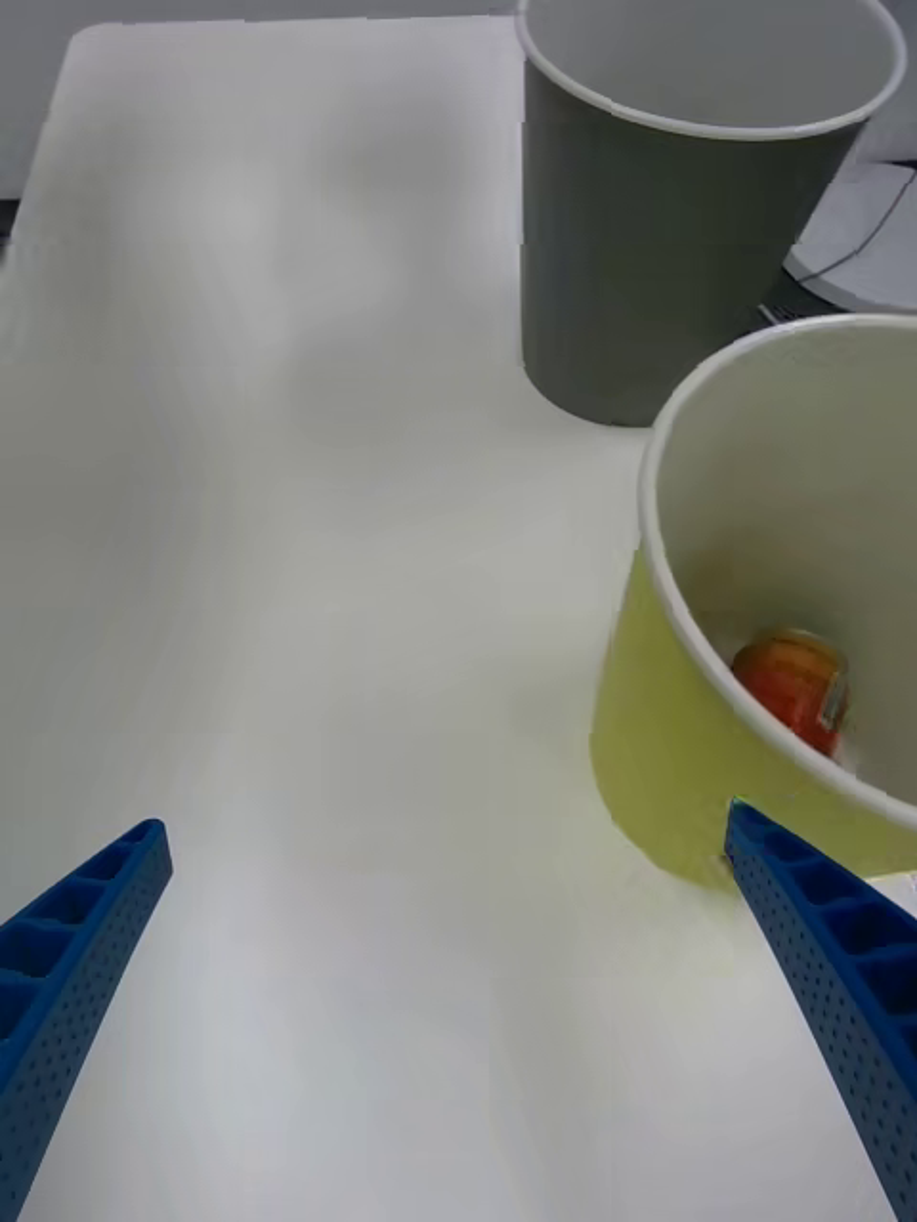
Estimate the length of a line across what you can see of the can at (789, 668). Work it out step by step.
Physical span ≈ 6.2 cm
Endpoints: (759, 638), (841, 720)
Span in the image = √((841 − 759)² + (720 − 638)²) = 116 px
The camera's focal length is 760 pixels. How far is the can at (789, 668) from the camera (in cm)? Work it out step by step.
Distance = focal length × physical span / span in the image = 760 × 6.2 / 116 = 40.6 cm
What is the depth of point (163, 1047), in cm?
37.0
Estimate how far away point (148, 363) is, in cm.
59.7
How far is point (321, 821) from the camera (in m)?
0.43
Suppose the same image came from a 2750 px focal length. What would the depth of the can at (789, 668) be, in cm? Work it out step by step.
Distance = focal length × physical span / span in the image = 2750 × 6.2 / 116 = 147.0 cm
